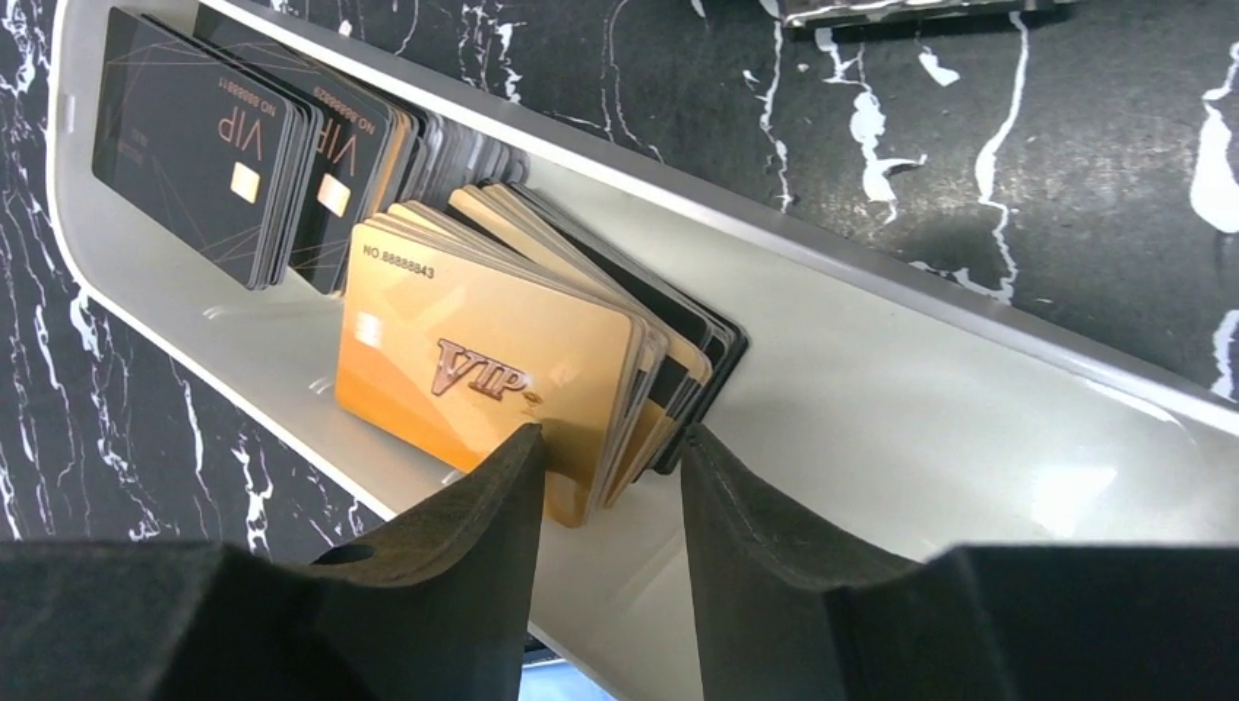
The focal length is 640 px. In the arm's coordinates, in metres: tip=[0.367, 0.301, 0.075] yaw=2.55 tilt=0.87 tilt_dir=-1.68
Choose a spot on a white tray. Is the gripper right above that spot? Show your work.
White tray: pixel (953, 424)
Spot straight below the gripper: (587, 431)
Error right in the image: about 0.077 m
Error up in the image: about -0.002 m
Image right, in the arm's axes = (cos(yaw), sin(yaw)) = (cos(2.55), sin(2.55)) = (-0.830, 0.558)
Image up, in the arm's axes = (-sin(yaw), cos(yaw)) = (-0.558, -0.830)
Move = error right * image right + error up * image up = 0.077 * (-0.830, 0.558) + (-0.002) * (-0.558, -0.830) = (-0.063, 0.045) m
Goal = tip + move = (0.367, 0.301) + (-0.063, 0.045) = (0.304, 0.346) m
Length of the move = sqrt((-0.063)^2 + 0.045^2) = 0.077 m
Lined up (within 0.02 m)? 0.077 >= 0.02, so no
